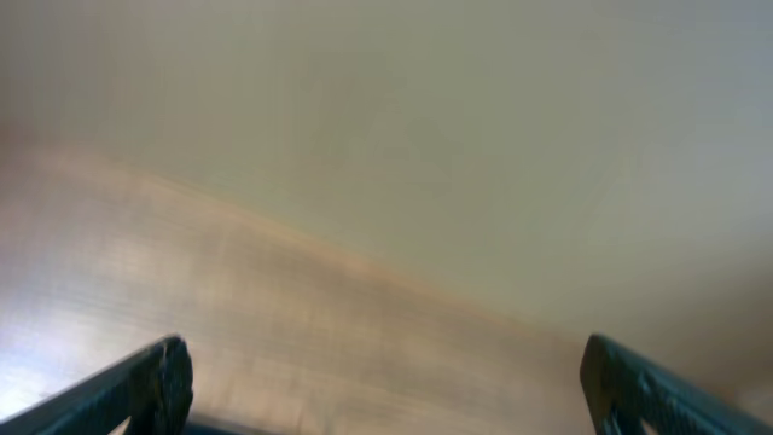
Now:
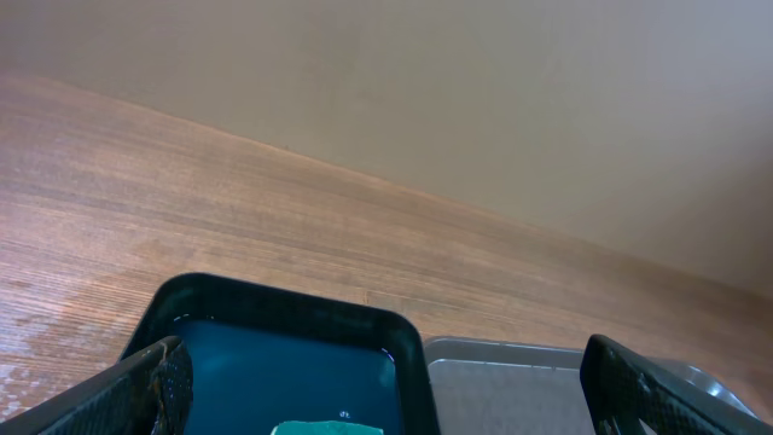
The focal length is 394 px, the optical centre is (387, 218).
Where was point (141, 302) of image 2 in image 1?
hidden
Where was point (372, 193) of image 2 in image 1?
[347, 282]
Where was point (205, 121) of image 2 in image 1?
[215, 200]
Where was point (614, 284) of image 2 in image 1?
[557, 389]
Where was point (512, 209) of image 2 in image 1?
[482, 297]
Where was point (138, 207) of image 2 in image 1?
[140, 313]
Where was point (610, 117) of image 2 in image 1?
[580, 240]
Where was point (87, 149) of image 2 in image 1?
[111, 245]
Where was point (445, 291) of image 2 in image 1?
[378, 402]
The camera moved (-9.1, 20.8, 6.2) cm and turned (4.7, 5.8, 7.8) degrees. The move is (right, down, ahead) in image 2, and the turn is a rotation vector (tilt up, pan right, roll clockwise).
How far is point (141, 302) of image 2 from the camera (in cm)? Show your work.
Same point in image 1: hidden, so can't triangulate
Depth by eye ≈ 28.6 cm
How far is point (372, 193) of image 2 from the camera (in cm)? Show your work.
Same point in image 1: (347, 282)
Lens distortion: small
Without the rotation = (347, 282) rotated by (-4.7, -5.8, -7.8) degrees = (317, 325)
Parallax in y = 325 - 193 = 132 px
Pixels from centre = 325 - 218 = 107 px
Depth = (focal length · move down - pixels from centre · move ahead) / parallax = (394 · 20.8 - 107 · 6.2) / 132 = (8195.2 - 663.4) / 132 = 7531.8 / 132 = 57.1 cm
